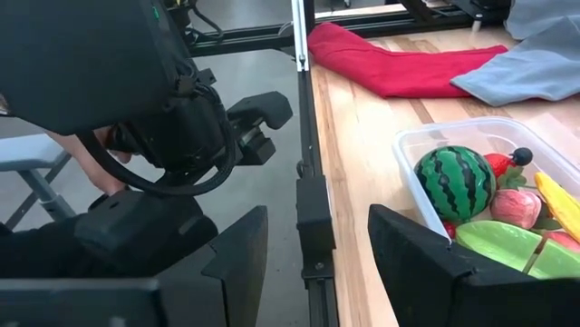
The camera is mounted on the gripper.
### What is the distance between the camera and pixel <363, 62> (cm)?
44.4 cm

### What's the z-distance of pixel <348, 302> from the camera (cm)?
21.8 cm

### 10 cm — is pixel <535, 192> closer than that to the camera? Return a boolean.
false

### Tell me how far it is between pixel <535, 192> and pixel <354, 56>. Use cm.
31.0 cm

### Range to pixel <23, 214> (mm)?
1602 mm

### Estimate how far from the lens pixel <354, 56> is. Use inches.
17.9 in

